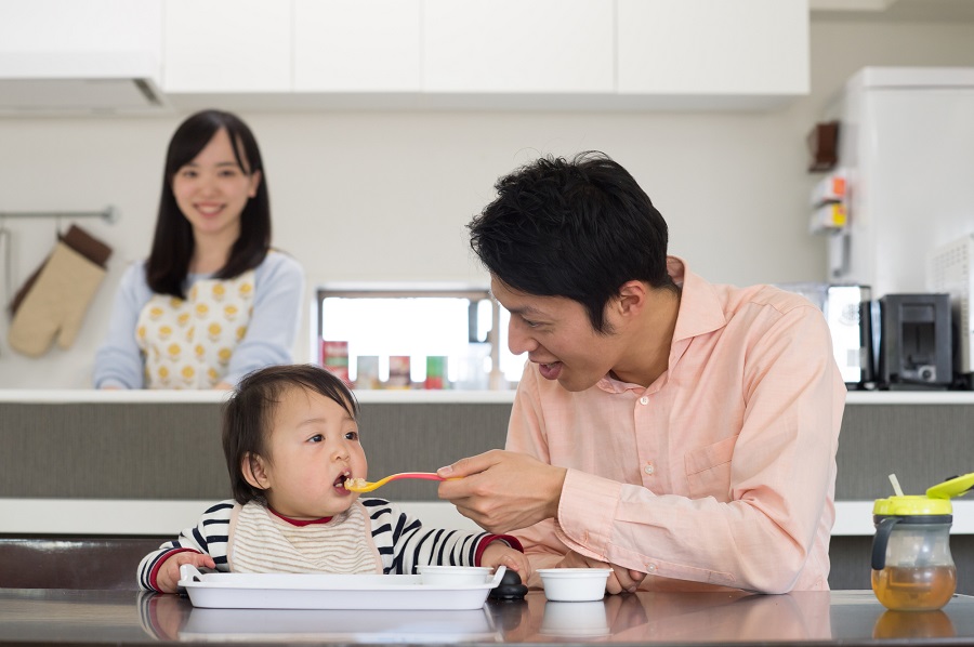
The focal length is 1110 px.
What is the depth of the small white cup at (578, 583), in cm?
116.3
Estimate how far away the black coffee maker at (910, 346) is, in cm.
287.1
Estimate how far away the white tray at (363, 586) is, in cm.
106.9
